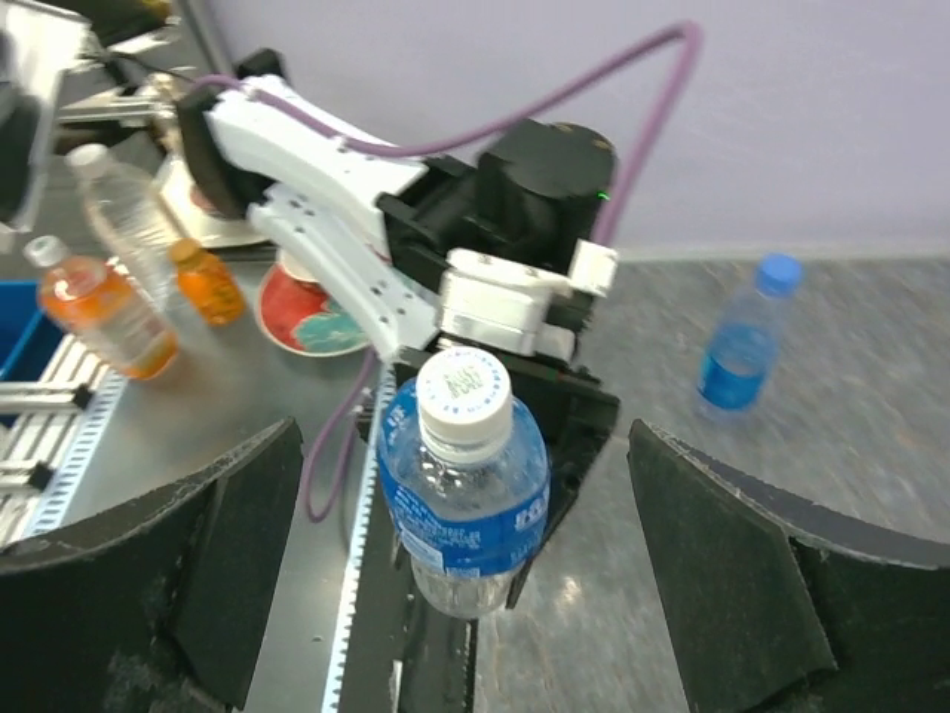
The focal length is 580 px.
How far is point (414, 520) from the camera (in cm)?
20.8
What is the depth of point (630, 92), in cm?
66.8
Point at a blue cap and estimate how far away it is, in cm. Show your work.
Location: (780, 271)
Edge pixels: (756, 275), (800, 275)
Span in pixels = 800 - 756 = 44 px
Real span: about 3.4 cm
Depth = focal length * real span / span in pixels = 580 * 3.4 / 44 = 44.8 cm
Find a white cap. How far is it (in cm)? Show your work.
Location: (463, 385)
Edge pixels: (463, 348), (463, 462)
Span in pixels = 462 - 348 = 114 px
Real span: about 3.7 cm
Depth = focal length * real span / span in pixels = 580 * 3.7 / 114 = 18.8 cm
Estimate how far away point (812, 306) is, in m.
0.715
